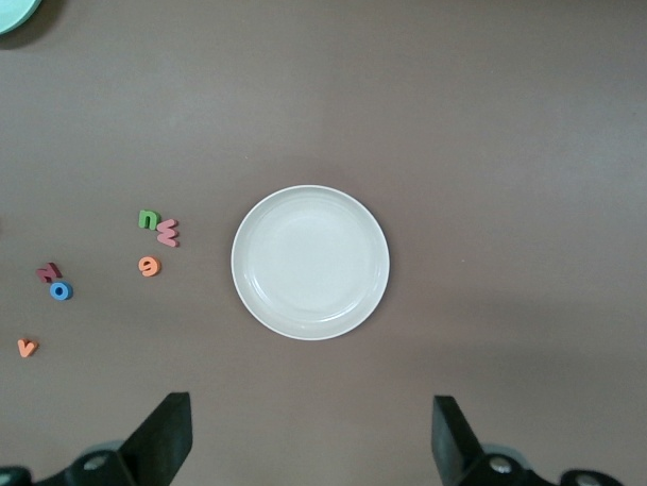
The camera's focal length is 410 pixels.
Input: What's the forward offset of the plate seen at (310, 255) from the fingertips along the tool axis?
A) 37.6 cm B) 55.9 cm
Output: A
Input: Must the end effector translate rightward to align with the plate seen at (310, 255)?
A) No B) Yes
Output: A
Input: Figure out if the end effector must move up or down in its own image frame to point at the plate seen at (310, 255).
A) up B) down
Output: A
